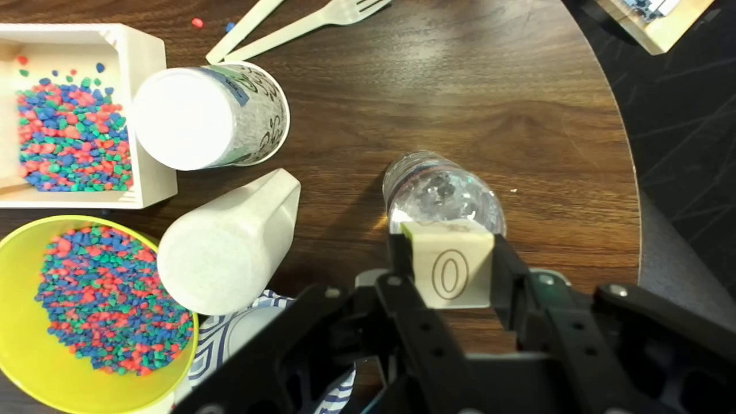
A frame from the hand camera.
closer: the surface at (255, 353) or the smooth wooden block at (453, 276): surface at (255, 353)
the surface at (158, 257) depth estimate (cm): 29.3
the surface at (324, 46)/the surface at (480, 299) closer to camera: surface at (480, 299)
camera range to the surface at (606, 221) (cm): 39.1
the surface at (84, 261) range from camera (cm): 36.6
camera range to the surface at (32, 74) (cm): 35.5
